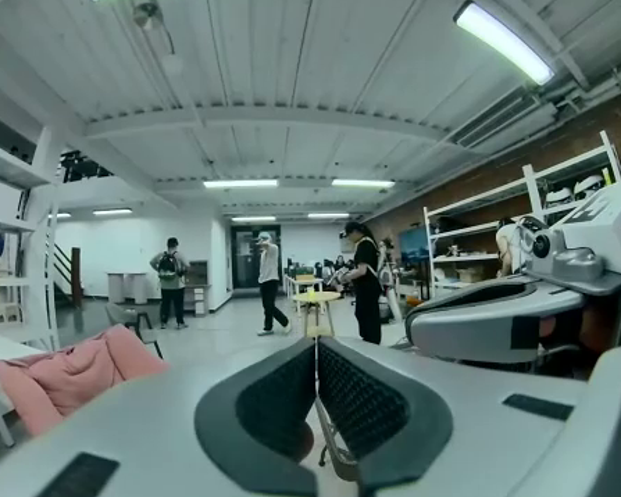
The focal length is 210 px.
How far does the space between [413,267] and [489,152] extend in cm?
289.5

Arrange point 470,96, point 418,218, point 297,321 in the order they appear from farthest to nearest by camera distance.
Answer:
1. point 418,218
2. point 297,321
3. point 470,96

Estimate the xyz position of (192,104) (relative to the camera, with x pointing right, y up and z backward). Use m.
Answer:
(-1.135, 1.348, -1.585)

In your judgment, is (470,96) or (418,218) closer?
(470,96)

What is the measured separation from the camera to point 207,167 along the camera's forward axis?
336.6cm

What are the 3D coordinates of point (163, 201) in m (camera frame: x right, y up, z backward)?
(-3.325, 1.005, -4.115)

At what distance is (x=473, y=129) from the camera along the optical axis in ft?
7.02

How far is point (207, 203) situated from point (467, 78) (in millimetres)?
5569

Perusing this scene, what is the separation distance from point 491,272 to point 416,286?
1.93 m

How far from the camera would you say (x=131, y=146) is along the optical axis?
2375mm

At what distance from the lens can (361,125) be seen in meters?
2.23

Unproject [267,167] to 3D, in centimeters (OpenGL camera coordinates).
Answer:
(-79.6, 148.2, -362.8)

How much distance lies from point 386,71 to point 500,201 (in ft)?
8.64

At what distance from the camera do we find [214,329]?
3507 mm

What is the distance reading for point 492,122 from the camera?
191.8 cm

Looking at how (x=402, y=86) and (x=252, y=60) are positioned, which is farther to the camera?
(x=402, y=86)

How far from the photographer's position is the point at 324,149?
3115 millimetres

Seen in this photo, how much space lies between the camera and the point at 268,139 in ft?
9.06

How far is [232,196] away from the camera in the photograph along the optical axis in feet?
15.85

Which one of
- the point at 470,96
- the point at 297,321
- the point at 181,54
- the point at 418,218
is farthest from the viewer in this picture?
the point at 418,218

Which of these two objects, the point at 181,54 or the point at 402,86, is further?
the point at 402,86

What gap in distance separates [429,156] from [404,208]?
190.9cm

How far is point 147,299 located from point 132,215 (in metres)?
2.15
